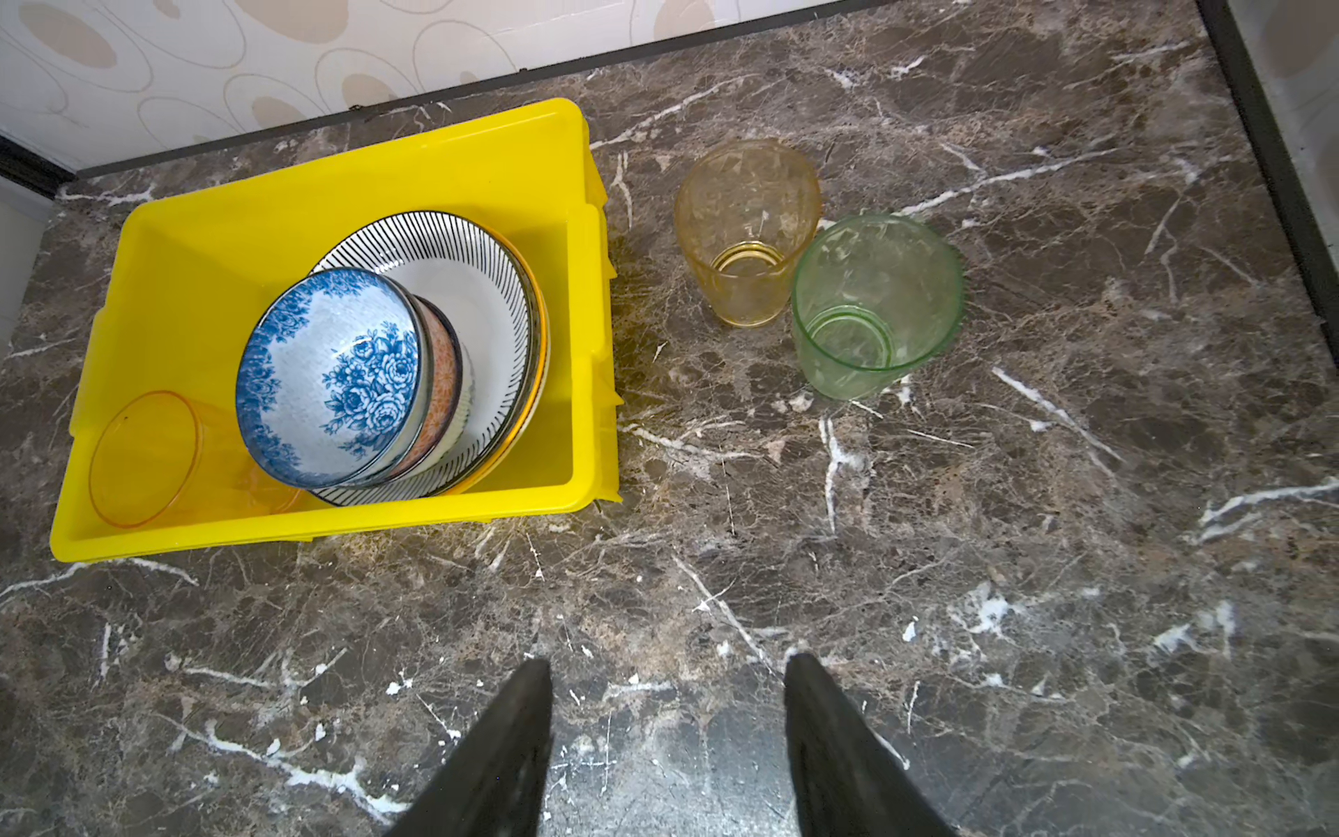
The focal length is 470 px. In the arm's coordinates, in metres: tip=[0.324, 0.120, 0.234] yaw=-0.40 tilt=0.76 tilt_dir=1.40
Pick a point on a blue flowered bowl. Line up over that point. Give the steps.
Blue flowered bowl: at (332, 376)
Going straight down, the gripper lands at: (735, 593)
Error right in the image ≈ -0.246 m
Error up in the image ≈ 0.126 m
Image right, in the arm's axes = (cos(yaw), sin(yaw)) = (cos(-0.40), sin(-0.40)) = (0.921, -0.389)
Image up, in the arm's axes = (-sin(yaw), cos(yaw)) = (0.389, 0.921)
Move = error right × image right + error up × image up = -0.246 × (0.921, -0.389) + 0.126 × (0.389, 0.921) = (-0.178, 0.212) m
Goal = tip + move = (0.324, 0.120) + (-0.178, 0.212) = (0.146, 0.332) m
Length of the move = √((-0.178)² + 0.212²) = 0.277 m
Lined up before the move (within 0.02 m)? 0.277 ≥ 0.02, so no
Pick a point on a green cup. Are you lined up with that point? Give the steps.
Green cup: at (872, 306)
Going straight down, the gripper lands at: (735, 593)
Error right in the image ≈ 0.101 m
Error up in the image ≈ 0.175 m
Image right, in the arm's axes = (cos(yaw), sin(yaw)) = (cos(-0.40), sin(-0.40)) = (0.921, -0.389)
Image up, in the arm's axes = (-sin(yaw), cos(yaw)) = (0.389, 0.921)
Move = error right × image right + error up × image up = 0.101 × (0.921, -0.389) + 0.175 × (0.389, 0.921) = (0.161, 0.122) m
Goal = tip + move = (0.324, 0.120) + (0.161, 0.122) = (0.485, 0.242) m
Length of the move = √(0.161² + 0.122²) = 0.202 m
Lined up (within 0.02 m)? 0.202 ≥ 0.02, so no
